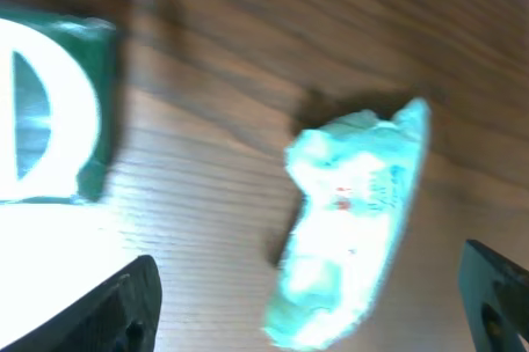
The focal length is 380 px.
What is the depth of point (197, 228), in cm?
17.2
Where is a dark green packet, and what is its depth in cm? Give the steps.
Pixel: (24, 63)
Edges: (23, 11), (23, 200)
Apparent size = 200 - 11 = 189 px
Actual size ≈ 5.9 cm
Depth = focal length × actual size / apparent size = 380 × 5.9 / 189 = 11.9 cm
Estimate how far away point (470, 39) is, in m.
0.199
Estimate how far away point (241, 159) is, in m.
0.171
